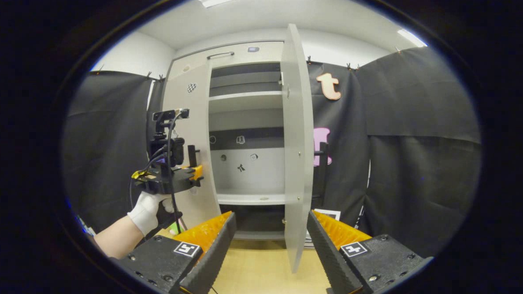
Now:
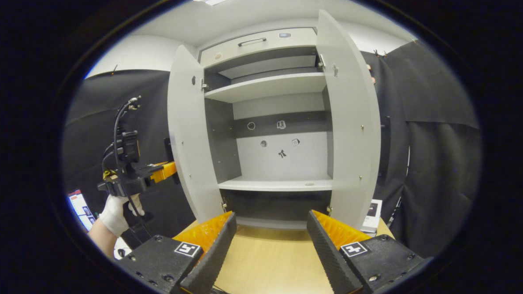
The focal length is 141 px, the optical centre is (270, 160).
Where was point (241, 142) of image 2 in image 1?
hidden
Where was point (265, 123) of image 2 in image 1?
[225, 137]
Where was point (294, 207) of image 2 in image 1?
[253, 218]
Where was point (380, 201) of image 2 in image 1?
[338, 212]
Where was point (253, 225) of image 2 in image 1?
hidden
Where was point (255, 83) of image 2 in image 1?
[215, 100]
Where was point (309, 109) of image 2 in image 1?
[269, 125]
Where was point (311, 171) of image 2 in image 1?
[267, 185]
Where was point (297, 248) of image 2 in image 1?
[259, 256]
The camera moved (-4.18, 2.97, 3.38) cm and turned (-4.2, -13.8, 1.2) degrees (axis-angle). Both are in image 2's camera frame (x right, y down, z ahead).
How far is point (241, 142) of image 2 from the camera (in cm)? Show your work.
Match in image 1: hidden, so can't triangulate
Depth by eye ≈ 79.4 cm
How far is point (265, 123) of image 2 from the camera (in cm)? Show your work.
Match in image 1: (225, 137)
Lens distortion: too large to triangulate
Depth by eye ≈ 73.2 cm
